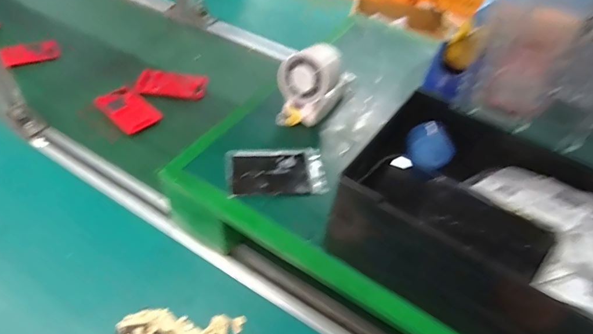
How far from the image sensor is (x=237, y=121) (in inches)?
21.07

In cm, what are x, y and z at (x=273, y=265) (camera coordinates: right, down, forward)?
(-3.1, 13.0, 52.8)

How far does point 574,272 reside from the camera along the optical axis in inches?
12.86

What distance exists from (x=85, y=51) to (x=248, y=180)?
0.57 meters

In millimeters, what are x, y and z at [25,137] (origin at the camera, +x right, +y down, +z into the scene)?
(-431, -47, 619)

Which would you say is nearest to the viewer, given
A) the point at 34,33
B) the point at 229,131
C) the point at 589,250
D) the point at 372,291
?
the point at 589,250

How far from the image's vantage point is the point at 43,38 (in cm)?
79.4

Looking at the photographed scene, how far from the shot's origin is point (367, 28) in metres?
0.73

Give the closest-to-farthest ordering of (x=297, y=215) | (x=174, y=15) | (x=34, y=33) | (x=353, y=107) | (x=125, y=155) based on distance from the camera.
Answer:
(x=297, y=215), (x=353, y=107), (x=125, y=155), (x=34, y=33), (x=174, y=15)

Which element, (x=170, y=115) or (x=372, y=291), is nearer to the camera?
(x=372, y=291)

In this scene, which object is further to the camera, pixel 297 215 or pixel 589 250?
pixel 297 215

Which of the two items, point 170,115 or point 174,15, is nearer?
point 170,115

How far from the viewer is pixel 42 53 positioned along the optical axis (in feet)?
2.54

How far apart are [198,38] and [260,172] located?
1.536ft

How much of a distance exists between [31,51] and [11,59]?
47mm

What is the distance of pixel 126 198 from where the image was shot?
0.55 metres

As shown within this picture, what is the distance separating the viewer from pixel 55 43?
80.1 centimetres

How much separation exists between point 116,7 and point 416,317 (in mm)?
950

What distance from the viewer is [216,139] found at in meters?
0.51

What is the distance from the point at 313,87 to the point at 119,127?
0.34m

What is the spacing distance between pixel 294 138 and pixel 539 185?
0.27 meters

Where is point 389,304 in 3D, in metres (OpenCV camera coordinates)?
(0.089, 0.133, 0.393)

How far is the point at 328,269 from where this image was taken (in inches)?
16.21
